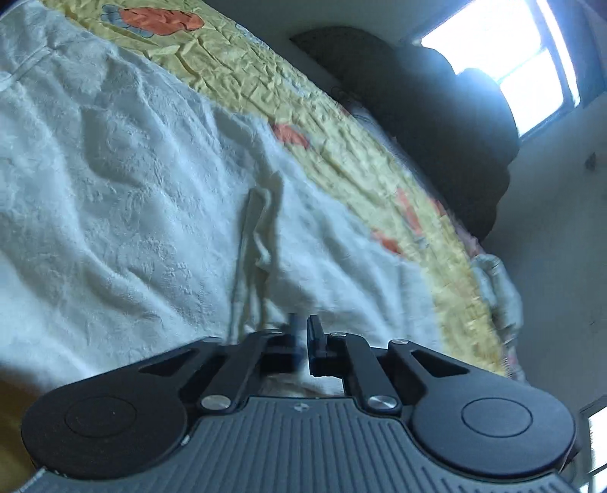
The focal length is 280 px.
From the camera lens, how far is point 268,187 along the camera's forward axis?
0.214 meters

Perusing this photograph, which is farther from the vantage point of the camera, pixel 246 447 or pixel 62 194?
pixel 62 194

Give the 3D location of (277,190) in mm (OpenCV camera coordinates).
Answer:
(-19, -51, 217)

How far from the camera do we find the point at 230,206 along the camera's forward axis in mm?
176

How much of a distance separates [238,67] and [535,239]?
2.400 m

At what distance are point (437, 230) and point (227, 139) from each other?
69.5cm

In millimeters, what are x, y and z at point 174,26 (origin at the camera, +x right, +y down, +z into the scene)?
(-167, -302, 254)

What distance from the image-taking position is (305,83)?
1.813 ft

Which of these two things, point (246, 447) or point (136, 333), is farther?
point (136, 333)

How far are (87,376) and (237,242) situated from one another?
0.114 meters

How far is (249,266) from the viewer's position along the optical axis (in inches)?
6.56

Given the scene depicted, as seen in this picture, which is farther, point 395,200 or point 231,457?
point 395,200

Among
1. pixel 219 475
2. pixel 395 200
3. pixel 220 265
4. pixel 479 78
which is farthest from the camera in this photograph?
pixel 479 78

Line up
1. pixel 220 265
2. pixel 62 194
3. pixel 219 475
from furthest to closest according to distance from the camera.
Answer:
pixel 220 265
pixel 62 194
pixel 219 475

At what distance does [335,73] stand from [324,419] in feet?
4.696

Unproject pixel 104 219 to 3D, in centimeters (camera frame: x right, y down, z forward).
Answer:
(-8.9, -1.7, 10.6)

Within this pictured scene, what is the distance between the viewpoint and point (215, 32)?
13.66 inches

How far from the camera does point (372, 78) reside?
116.3 centimetres

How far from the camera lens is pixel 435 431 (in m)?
0.049

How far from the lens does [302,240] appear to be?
0.686ft

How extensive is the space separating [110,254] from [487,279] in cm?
129.3

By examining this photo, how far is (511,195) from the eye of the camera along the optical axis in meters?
1.728

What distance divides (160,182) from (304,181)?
135 mm
